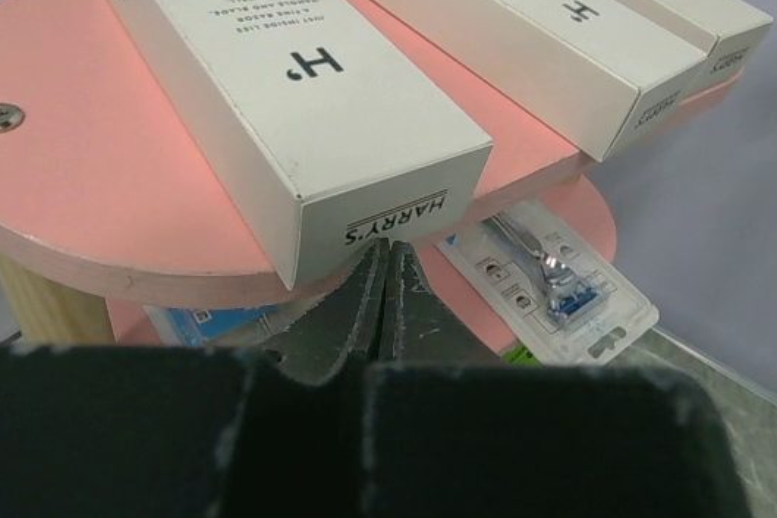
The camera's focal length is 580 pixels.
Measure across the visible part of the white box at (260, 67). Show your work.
True size ≈ 6.1 cm
Edges: (182, 117), (354, 9)
Apparent size = √((354 - 182)² + (117 - 9)²) = 203 px
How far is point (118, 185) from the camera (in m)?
0.154
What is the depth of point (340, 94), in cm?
14.7
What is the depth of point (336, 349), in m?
0.078
